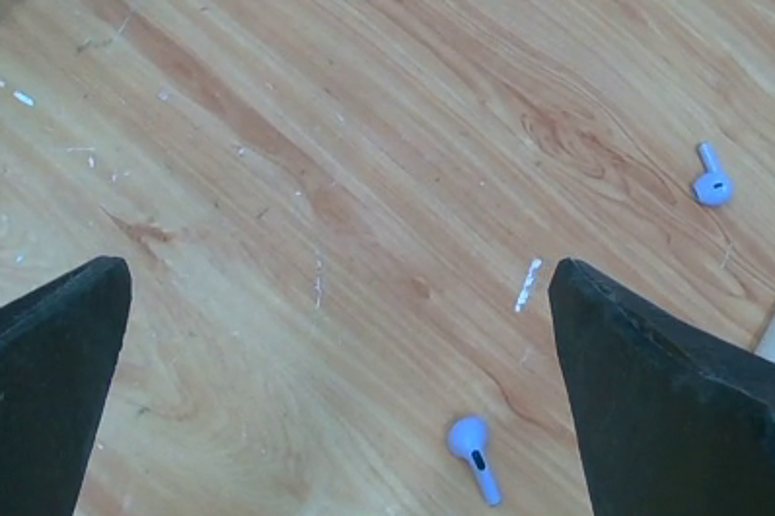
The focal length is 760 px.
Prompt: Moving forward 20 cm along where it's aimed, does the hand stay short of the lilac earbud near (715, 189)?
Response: no

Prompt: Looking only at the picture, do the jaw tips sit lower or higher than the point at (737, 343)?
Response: higher

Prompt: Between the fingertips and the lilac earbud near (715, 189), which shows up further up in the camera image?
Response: the lilac earbud near (715, 189)

